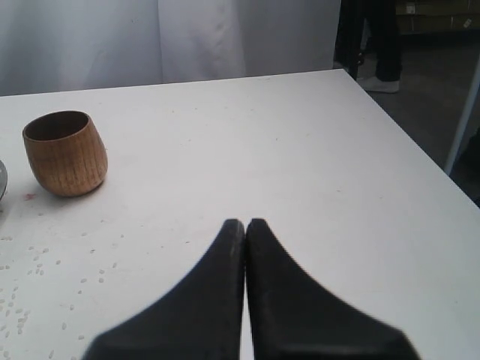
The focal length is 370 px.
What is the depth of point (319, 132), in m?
0.529
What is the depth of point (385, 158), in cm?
47.2
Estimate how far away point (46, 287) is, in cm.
31.8
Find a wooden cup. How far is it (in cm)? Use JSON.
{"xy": [64, 145], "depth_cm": 38.0}
